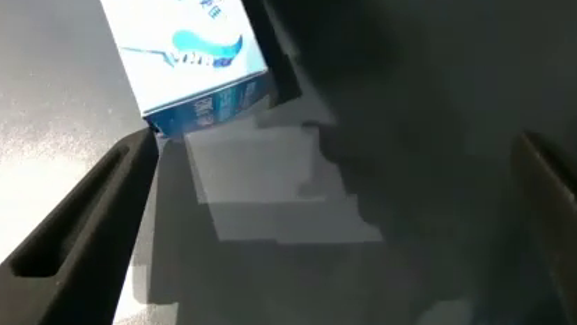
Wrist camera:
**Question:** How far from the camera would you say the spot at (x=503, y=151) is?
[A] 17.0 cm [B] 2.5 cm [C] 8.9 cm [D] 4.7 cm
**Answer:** [A] 17.0 cm

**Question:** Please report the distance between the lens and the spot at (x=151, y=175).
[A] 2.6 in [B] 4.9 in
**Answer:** [B] 4.9 in

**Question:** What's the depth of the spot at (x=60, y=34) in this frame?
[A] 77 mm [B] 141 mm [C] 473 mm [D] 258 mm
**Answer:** [B] 141 mm

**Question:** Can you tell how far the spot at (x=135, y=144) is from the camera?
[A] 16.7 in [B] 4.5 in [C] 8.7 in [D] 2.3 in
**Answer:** [B] 4.5 in

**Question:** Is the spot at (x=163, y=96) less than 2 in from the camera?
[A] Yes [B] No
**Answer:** [B] No

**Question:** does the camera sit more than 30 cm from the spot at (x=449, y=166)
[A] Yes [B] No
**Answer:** [B] No

